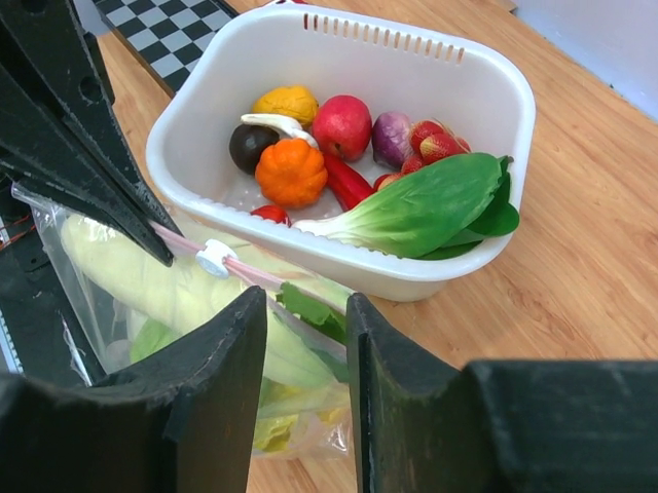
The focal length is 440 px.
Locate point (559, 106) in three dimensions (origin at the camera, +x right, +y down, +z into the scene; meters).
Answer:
(0.328, -0.200, 0.626)

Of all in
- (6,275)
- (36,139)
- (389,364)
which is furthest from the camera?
(6,275)

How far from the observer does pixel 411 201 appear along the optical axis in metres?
0.385

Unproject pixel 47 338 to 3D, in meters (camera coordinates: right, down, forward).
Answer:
(-0.304, 0.099, 0.469)

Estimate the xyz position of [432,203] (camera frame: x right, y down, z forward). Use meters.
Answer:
(0.086, -0.036, 0.369)

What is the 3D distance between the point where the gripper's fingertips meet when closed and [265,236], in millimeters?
220

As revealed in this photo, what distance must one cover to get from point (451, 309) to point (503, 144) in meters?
0.183

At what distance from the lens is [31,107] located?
0.141 m

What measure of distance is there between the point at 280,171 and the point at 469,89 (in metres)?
0.226

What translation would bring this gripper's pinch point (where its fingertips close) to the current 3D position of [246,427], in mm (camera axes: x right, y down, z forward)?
(-12, 28, -40)

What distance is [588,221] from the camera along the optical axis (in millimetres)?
541

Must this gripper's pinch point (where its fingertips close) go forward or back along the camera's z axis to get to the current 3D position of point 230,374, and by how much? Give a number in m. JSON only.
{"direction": "back", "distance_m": 0.057}

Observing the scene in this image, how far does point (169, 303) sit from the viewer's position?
0.687ft

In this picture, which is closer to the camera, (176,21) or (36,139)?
(36,139)

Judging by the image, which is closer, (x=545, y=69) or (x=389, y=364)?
(x=389, y=364)

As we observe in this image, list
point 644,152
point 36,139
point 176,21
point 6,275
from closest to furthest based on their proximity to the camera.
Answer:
point 36,139, point 6,275, point 644,152, point 176,21

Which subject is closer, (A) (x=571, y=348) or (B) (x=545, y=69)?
(A) (x=571, y=348)

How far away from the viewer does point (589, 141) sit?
598mm

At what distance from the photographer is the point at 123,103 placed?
627 millimetres

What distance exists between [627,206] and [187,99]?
537 millimetres

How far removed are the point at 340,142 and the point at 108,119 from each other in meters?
0.385

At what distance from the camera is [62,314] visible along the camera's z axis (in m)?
0.482

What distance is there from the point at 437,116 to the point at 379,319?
1.522 feet

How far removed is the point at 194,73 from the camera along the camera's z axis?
18.03 inches

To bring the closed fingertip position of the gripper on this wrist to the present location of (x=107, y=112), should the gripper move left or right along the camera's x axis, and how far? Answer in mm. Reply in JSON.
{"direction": "left", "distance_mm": 73}

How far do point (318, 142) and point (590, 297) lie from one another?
36.0cm

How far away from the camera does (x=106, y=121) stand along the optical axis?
0.161m
